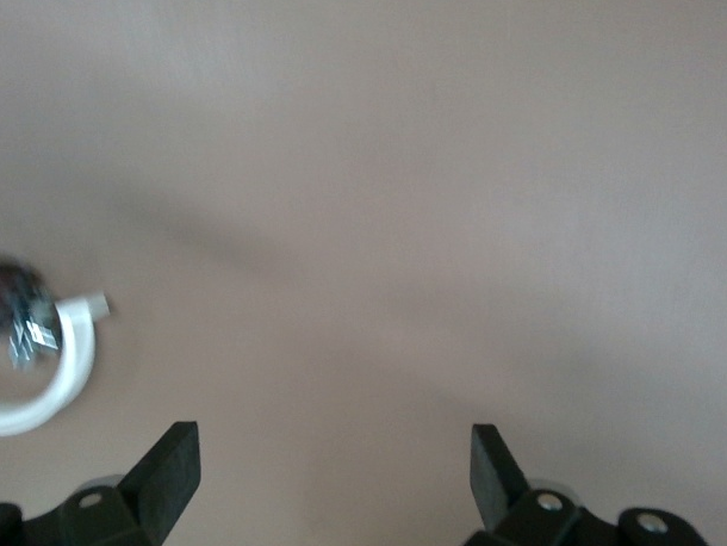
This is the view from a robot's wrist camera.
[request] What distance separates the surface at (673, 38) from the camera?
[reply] Looking through the camera, the surface at (673, 38) is about 33 centimeters away.
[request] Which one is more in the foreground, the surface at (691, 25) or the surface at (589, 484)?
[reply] Comparing the surface at (691, 25) with the surface at (589, 484), the nearer to the camera is the surface at (691, 25).
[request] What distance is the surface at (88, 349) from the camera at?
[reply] From where the picture was taken, the surface at (88, 349) is about 37 centimeters away.
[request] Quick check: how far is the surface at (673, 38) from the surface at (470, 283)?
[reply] Between the surface at (673, 38) and the surface at (470, 283), the distance is 23 centimeters.
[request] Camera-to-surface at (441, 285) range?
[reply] The surface at (441, 285) is at a depth of 37 centimeters.
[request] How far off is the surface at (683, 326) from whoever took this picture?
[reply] From the viewpoint of this photo, the surface at (683, 326) is 37 centimeters away.
